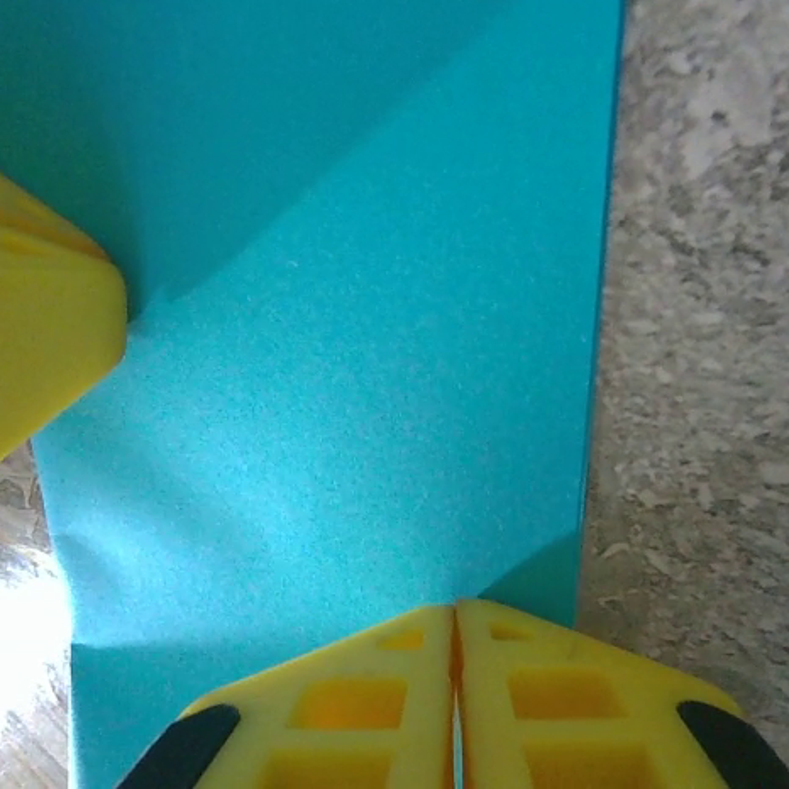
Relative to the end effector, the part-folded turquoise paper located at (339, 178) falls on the left.
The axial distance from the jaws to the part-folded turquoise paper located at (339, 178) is 9 mm.
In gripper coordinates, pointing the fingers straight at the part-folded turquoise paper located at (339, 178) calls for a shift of 14 mm to the left and 61 mm up.
